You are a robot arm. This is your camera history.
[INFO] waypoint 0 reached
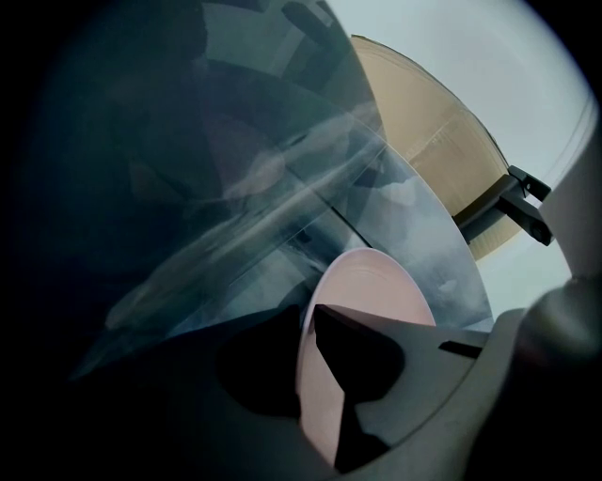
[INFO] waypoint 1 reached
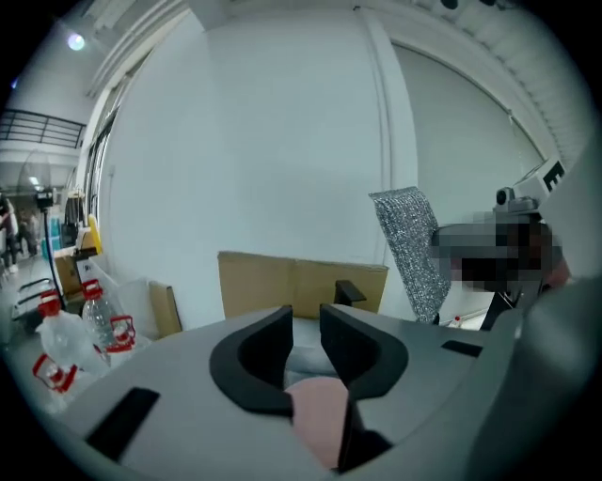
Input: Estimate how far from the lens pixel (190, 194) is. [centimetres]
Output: 46.7 centimeters
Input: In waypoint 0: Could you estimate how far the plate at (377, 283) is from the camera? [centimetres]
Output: 16.2 centimeters
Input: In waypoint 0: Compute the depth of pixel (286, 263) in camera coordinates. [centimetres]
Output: 13.0 centimeters
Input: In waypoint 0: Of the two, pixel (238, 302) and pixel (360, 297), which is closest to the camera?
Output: Pixel (238, 302)
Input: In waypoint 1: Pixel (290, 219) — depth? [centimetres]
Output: 44.5 centimeters
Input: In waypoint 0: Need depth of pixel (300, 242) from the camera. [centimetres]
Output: 15.5 centimeters
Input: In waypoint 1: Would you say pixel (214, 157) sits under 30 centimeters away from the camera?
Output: Nope
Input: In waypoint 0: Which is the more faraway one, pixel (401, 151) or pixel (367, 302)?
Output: Pixel (401, 151)
